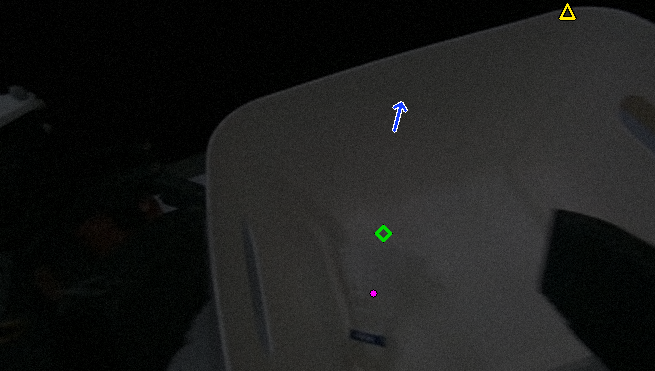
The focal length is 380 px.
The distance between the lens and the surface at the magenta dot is 0.289 m.
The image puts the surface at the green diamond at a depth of 0.320 m.
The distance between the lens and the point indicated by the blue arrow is 0.259 m.
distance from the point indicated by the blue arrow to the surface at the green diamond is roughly 0.114 m
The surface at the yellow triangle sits 0.232 m from the camera.
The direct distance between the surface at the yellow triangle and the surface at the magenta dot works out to 0.231 m.
